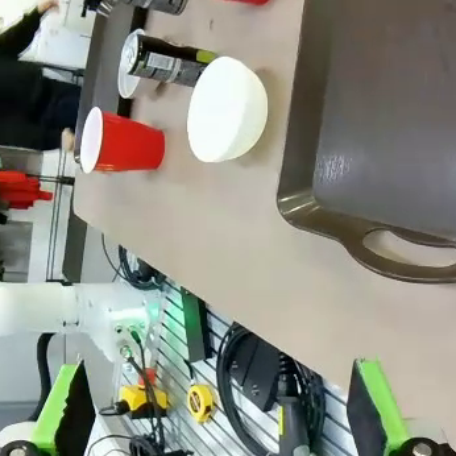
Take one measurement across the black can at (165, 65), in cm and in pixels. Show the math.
Actual size ≈ 4.6 cm
Edge pixels: (161, 81), (172, 45)
Size in the image = √((172 − 161)² + (81 − 45)²) = 38 px
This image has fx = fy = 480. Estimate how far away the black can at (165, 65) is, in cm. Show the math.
Distance from the camera = focal length × actual size ÷ size in the image = 480 × 4.6 ÷ 38 = 58.1 cm
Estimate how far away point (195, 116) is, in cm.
52.6
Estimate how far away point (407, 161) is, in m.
0.332
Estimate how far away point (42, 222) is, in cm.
425.6
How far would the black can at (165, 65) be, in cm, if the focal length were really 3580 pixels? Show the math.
Distance from the camera = focal length × actual size ÷ size in the image = 3580 × 4.6 ÷ 38 = 433.4 cm
